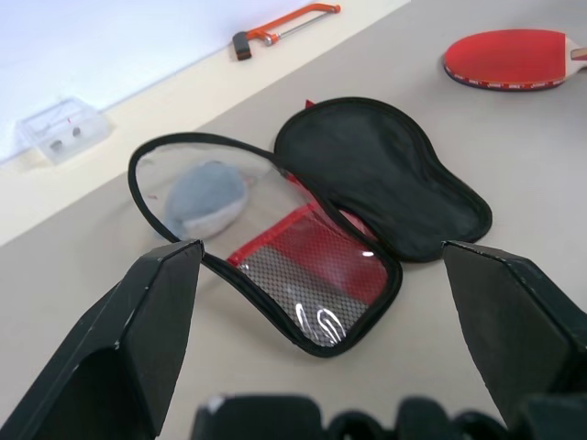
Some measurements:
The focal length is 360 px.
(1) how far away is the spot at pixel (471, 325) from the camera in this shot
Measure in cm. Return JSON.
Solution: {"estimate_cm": 8.7}
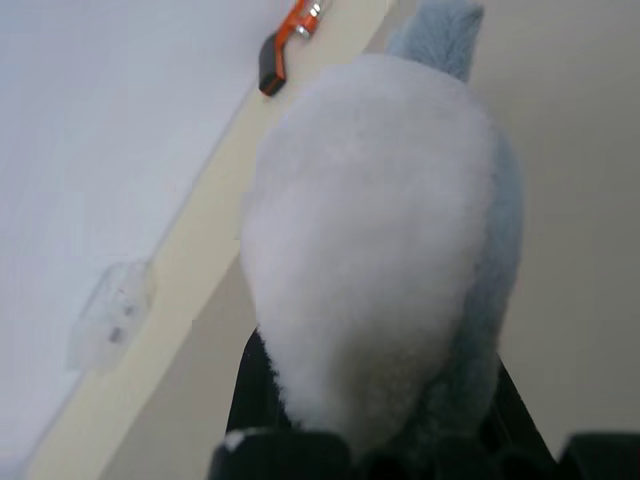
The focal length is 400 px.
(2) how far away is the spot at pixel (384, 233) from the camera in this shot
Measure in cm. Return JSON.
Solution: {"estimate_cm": 6.2}
